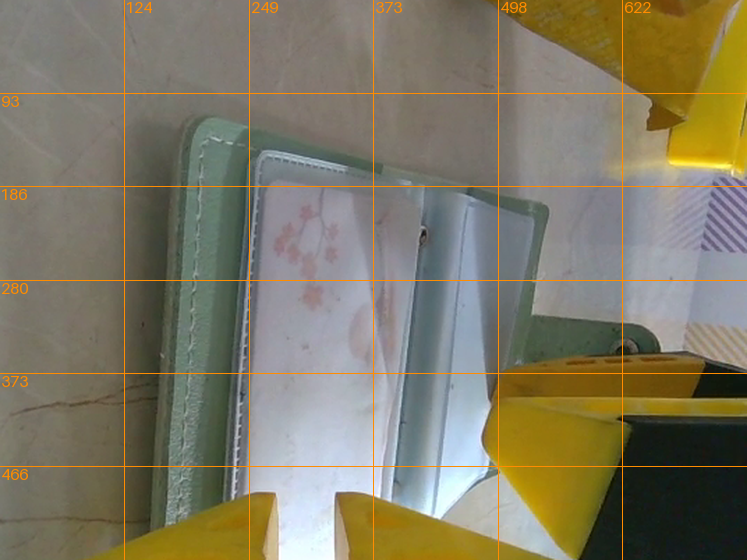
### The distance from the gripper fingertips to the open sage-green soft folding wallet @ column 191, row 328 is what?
About 0.038 meters from the open sage-green soft folding wallet @ column 191, row 328.

